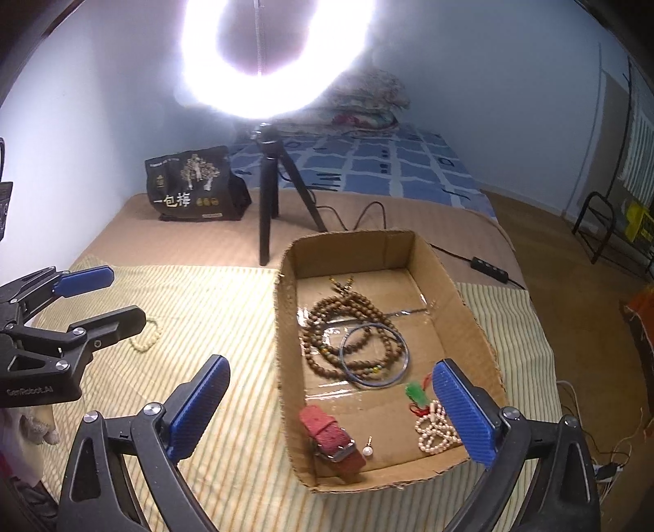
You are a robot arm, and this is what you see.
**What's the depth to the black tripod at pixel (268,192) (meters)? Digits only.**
0.33

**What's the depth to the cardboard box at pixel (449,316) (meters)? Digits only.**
0.25

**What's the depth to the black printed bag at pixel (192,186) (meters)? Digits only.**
0.42

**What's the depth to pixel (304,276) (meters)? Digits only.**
0.33

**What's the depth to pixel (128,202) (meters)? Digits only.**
0.54

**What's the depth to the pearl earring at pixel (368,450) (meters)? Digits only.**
0.18

